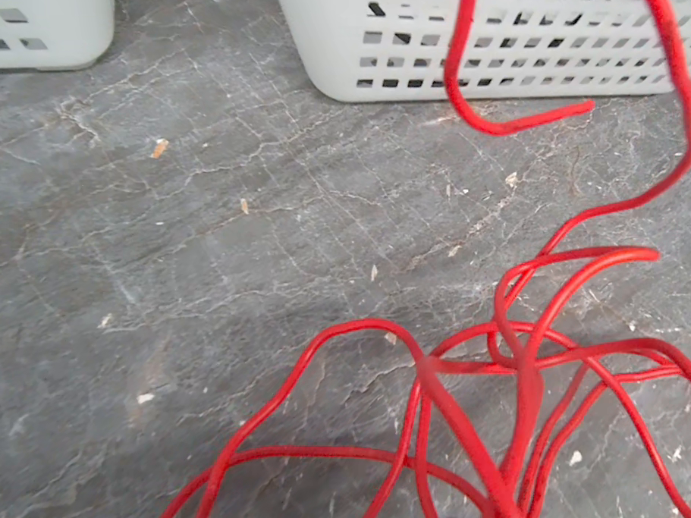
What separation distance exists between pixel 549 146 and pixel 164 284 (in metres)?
0.168

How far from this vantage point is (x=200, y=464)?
16.3cm

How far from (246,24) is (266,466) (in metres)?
0.180

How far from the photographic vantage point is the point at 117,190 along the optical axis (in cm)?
20.6

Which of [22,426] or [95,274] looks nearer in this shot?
[22,426]

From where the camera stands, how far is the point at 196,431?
0.550 feet

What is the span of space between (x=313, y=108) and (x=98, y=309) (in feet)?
0.353

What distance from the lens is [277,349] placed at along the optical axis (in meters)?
0.180

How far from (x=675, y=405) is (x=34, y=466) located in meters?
0.207

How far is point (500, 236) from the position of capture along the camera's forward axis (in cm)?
20.3

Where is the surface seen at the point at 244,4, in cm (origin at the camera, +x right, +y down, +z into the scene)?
(-4.3, -11.0, 25.4)

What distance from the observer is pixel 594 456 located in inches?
6.41

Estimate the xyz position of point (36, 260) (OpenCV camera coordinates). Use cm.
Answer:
(-9.4, 0.1, 19.2)

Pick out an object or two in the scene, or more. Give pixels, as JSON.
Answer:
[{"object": "red cable", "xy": [514, 366]}]

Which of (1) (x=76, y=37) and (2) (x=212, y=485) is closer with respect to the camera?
(2) (x=212, y=485)

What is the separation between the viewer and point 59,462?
0.164 m

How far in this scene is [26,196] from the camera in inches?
8.00

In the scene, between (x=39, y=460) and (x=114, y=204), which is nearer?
(x=39, y=460)
